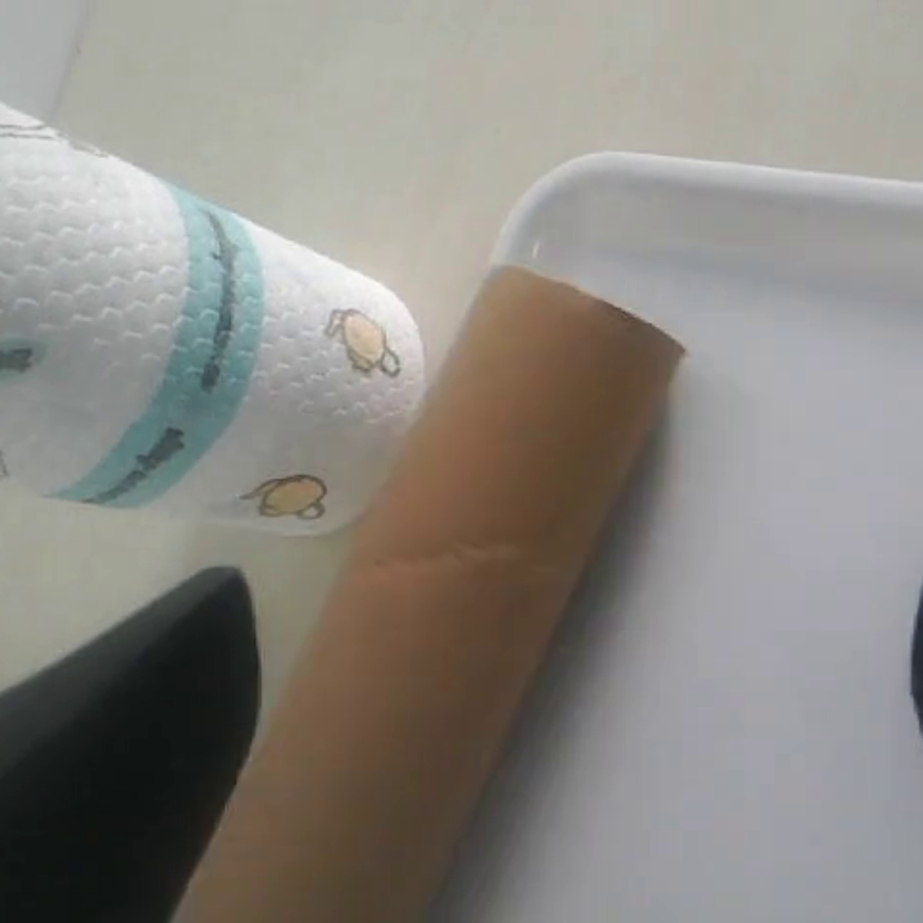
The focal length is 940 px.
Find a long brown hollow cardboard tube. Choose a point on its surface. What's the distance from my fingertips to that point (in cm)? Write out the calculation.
Where the fingertips would meet: pixel (599, 670), depth ≈ 12.0 cm
Long brown hollow cardboard tube: pixel (349, 812), depth ≈ 20.0 cm
Ahead = object depth − fingertip depth = 20.0 − 12.0 = 8.0 cm
Right of the fingertips ≈ -5.1 cm
Down from the fingertips ≈ 5.1 cm
Distance = √(ahead² + right² + down²) = √(8.0² + (-5.1)² + 5.1²) = 10.8 cm
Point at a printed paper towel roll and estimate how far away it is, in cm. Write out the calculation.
Location: (177, 360)
Opposite edges: (79, 500), (216, 208)
Span in the image = √((216 − 79)² + (500 − 208)²) = 323 px
True span ≈ 7.5 cm
Depth = focal length × true span / span in the image = 940 × 7.5 / 323 = 21.8 cm
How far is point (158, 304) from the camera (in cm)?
20.2
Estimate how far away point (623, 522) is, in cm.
22.9
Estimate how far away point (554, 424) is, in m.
0.20
